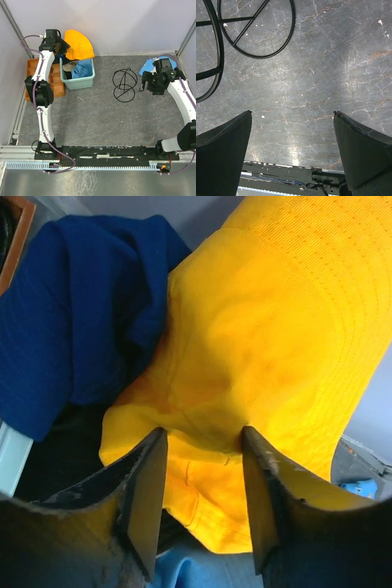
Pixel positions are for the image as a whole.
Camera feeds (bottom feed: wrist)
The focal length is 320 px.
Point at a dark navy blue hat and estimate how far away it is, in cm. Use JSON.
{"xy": [72, 319], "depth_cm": 12.9}
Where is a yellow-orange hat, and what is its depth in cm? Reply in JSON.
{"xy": [285, 343], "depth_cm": 13.5}
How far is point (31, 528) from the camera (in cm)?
4.1
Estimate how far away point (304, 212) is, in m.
0.126
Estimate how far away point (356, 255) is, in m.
0.135
